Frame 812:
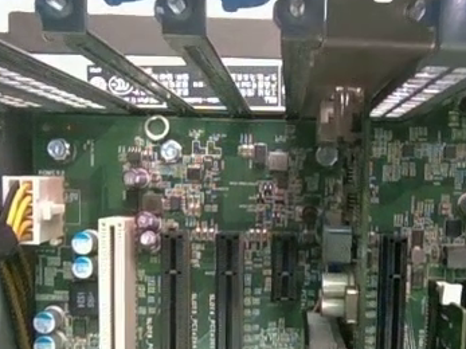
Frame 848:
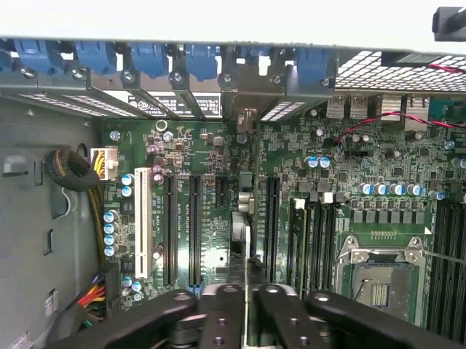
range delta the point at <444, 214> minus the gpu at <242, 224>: 7 centimetres
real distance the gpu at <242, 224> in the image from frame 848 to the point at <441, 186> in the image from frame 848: 18 centimetres
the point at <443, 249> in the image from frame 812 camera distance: 19 centimetres
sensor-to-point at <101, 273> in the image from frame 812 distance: 19 centimetres
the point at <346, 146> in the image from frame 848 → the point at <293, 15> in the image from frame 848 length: 17 centimetres
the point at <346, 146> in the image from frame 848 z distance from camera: 23 centimetres
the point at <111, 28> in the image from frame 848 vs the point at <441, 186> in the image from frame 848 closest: the point at <111, 28> in the image from frame 848
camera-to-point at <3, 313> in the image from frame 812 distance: 20 centimetres
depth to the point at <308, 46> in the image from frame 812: 10 centimetres
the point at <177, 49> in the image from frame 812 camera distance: 11 centimetres
